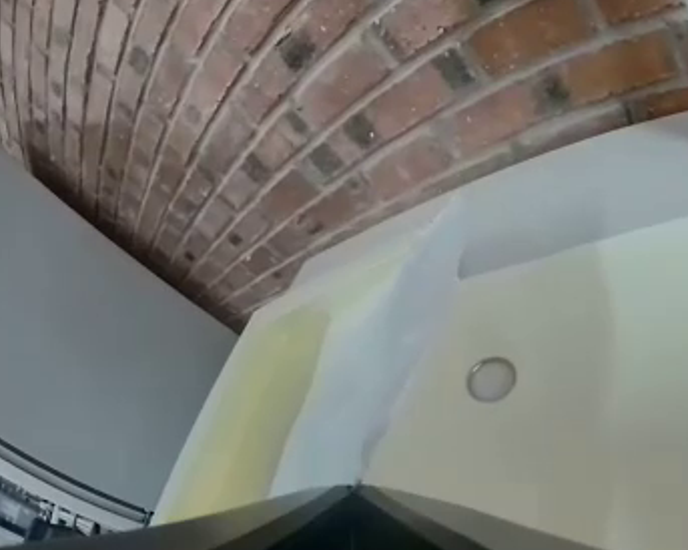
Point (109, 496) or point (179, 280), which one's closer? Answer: point (109, 496)
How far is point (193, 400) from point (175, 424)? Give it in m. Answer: 0.073
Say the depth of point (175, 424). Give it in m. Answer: 0.610
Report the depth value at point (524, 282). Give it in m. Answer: 0.183
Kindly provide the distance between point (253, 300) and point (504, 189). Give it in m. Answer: 0.638
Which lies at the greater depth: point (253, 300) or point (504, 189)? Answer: point (253, 300)
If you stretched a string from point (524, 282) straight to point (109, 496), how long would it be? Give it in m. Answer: 0.818
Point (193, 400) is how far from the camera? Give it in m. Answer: 0.661
